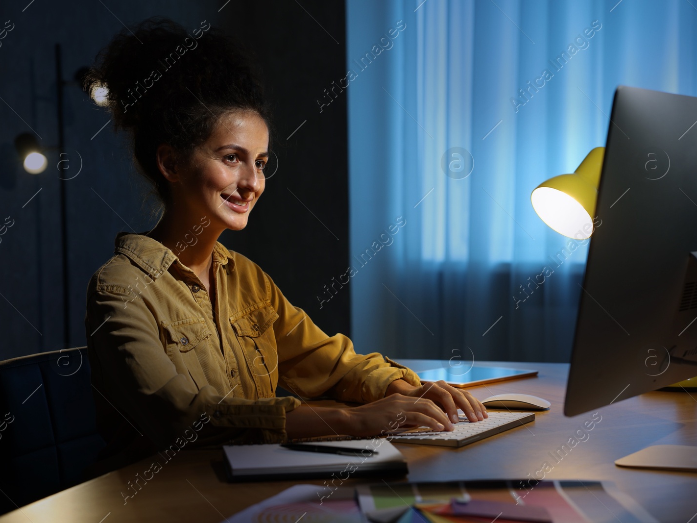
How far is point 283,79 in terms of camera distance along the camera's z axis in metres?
3.45

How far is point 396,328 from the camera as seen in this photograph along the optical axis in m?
3.15

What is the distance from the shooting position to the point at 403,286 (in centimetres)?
311

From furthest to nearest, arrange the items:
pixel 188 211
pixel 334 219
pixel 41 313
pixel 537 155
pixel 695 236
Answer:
pixel 334 219 > pixel 537 155 > pixel 41 313 > pixel 188 211 > pixel 695 236

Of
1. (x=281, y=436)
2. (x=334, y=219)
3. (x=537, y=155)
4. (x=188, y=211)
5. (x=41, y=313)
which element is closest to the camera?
(x=281, y=436)

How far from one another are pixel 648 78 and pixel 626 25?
0.24 m

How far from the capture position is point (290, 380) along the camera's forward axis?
138cm

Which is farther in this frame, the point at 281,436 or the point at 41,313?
the point at 41,313

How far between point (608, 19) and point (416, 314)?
4.95 feet

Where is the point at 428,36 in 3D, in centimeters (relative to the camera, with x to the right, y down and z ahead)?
(37, -103, 299)

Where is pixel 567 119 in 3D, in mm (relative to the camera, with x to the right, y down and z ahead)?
(917, -595, 2723)

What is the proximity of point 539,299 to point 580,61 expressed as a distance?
101cm

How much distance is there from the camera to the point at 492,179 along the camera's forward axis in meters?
2.86

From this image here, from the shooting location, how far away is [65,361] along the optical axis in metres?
1.17

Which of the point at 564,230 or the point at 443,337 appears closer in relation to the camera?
the point at 564,230

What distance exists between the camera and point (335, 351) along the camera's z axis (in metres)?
1.35

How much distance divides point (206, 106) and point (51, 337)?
1.45 m

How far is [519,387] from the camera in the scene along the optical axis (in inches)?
52.0

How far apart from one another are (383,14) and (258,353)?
7.37 feet

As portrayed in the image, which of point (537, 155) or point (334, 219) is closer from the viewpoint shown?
point (537, 155)

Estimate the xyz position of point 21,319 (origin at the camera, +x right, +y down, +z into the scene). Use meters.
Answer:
(-1.11, 0.20, 2.25)

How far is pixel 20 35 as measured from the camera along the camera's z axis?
222 cm

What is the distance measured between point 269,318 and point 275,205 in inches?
86.5
